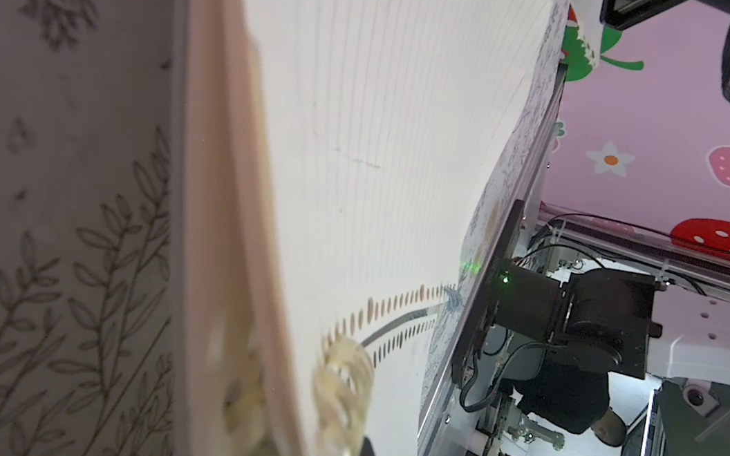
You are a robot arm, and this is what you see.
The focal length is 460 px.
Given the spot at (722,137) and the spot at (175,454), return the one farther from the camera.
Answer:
It would be the spot at (722,137).
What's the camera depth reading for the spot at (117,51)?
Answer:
I'd estimate 6.4 centimetres.
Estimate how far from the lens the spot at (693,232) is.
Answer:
The spot at (693,232) sits about 69.0 centimetres away.
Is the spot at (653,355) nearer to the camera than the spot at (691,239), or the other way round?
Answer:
The spot at (653,355), I think.
